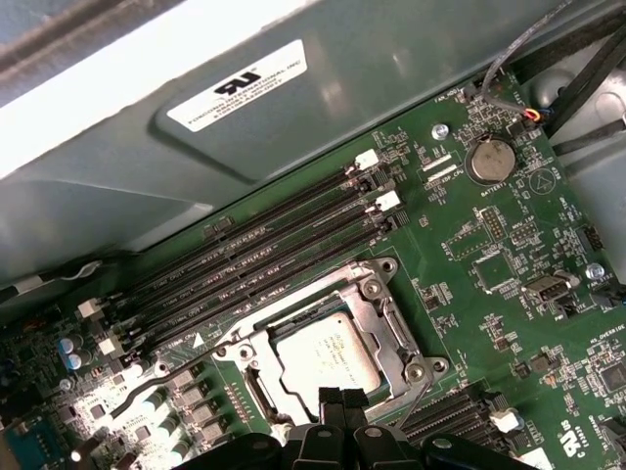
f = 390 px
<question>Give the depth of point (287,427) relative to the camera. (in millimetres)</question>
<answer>190mm</answer>
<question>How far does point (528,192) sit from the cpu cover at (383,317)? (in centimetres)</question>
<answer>9.3cm</answer>
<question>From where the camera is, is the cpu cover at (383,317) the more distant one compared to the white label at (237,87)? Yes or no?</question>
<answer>Yes</answer>
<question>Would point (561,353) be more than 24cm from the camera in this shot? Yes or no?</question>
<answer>No</answer>
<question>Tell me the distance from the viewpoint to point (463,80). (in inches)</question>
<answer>7.2in</answer>
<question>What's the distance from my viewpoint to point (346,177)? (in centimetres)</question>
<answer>18.5cm</answer>
